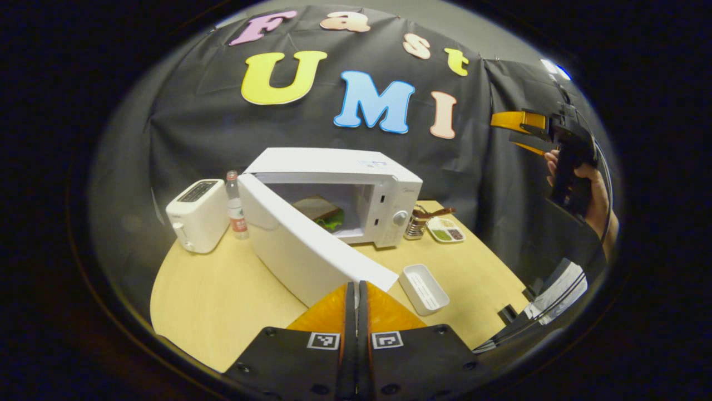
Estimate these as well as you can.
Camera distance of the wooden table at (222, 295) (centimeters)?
29 cm.
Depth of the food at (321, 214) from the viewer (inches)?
23 in.
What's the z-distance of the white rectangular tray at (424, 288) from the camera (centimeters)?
40 cm.
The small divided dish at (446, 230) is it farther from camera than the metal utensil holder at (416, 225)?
Yes.
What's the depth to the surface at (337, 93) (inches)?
24 in.
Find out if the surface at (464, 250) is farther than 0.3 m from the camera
Yes.
